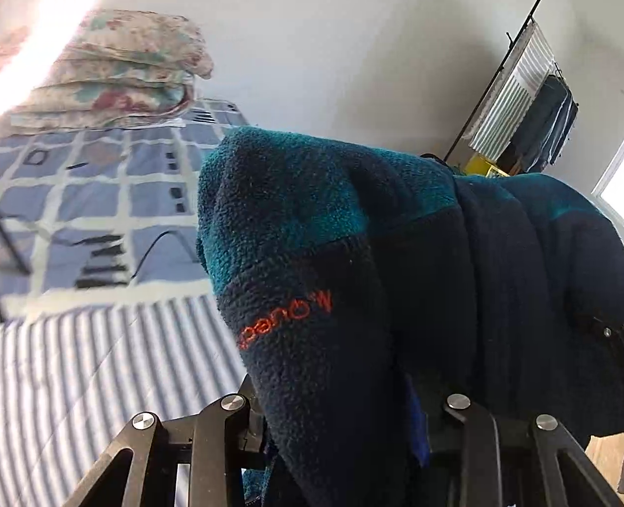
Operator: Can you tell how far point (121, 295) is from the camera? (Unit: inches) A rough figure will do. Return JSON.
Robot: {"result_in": 13}
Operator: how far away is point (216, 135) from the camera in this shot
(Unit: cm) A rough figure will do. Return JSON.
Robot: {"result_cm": 87}
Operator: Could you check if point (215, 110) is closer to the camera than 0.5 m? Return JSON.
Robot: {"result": false}
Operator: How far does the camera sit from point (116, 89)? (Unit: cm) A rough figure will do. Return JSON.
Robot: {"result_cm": 50}
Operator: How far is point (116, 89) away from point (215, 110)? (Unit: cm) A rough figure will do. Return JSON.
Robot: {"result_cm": 60}
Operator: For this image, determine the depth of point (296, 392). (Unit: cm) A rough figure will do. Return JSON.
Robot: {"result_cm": 7}
